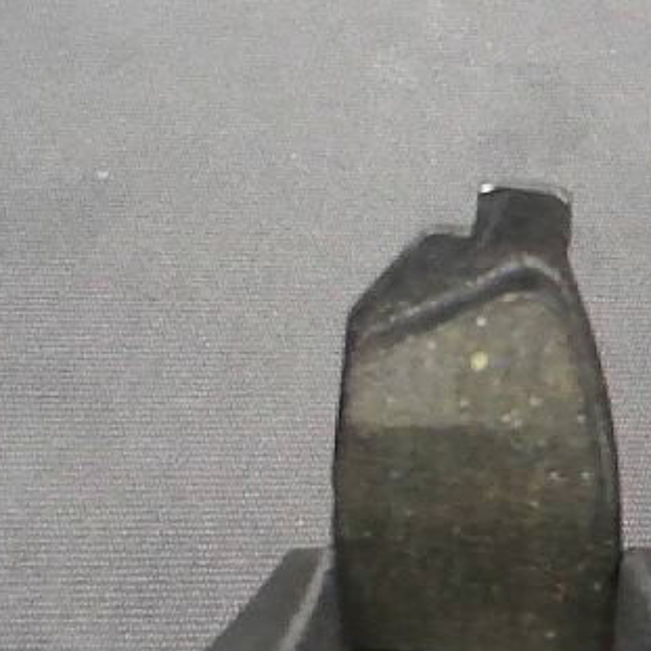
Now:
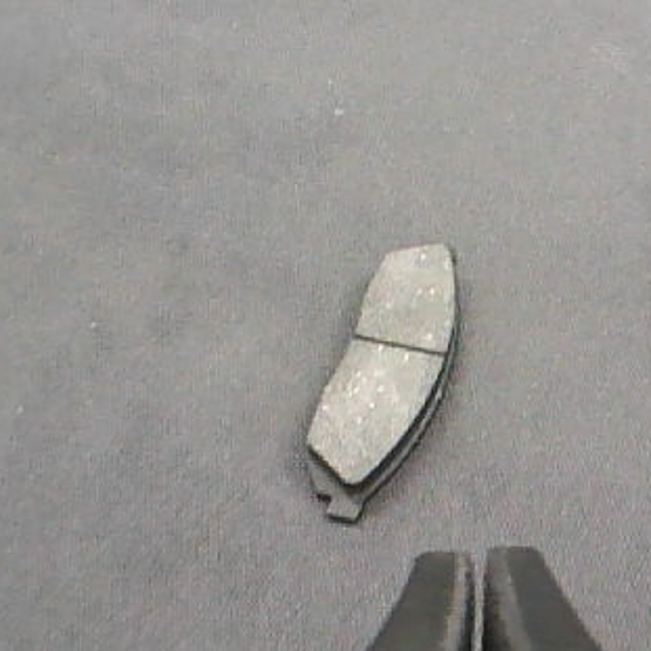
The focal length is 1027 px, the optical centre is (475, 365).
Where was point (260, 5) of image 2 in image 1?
[2, 61]
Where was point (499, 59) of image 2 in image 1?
[275, 90]
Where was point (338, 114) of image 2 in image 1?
[102, 177]
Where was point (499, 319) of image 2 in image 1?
[304, 388]
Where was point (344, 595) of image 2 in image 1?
out of view
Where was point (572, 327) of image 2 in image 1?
hidden
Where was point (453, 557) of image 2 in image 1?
on the gripper
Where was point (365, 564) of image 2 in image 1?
out of view
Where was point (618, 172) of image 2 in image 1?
[416, 201]
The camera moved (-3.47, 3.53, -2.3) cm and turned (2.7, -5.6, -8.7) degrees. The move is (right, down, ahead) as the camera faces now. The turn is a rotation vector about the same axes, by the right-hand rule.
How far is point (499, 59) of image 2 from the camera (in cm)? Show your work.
Same point in image 1: (275, 90)
Lens distortion: small
Corrected for the turn = (275, 90) rotated by (-2.7, 5.6, 8.7) degrees = (418, 125)
Parallax in x = 418 - 499 = -81 px
Pixels from centre = 418 - 475 = -57 px
Depth = (focal length · move right - pixels from centre · move ahead) / parallax = (1027 · (-3.47) - (-57) · (-2.3)) / (-81) = (-3563.69 - 131.1) / (-81) = -3694.79 / (-81) = 45.6 cm
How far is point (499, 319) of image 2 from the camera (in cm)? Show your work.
Same point in image 1: (304, 388)
Lens distortion: small
Corrected for the turn = (304, 388) rotated by (-2.7, 5.6, 8.7) degrees = (400, 417)
Parallax in x = 400 - 499 = -99 px
Pixels from centre = 400 - 475 = -75 px
Depth = (focal length · move right - pixels from centre · move ahead) / parallax = (1027 · (-3.47) - (-75) · (-2.3)) / (-99) = (-3563.69 - 172.5) / (-99) = -3736.19 / (-99) = 37.7 cm
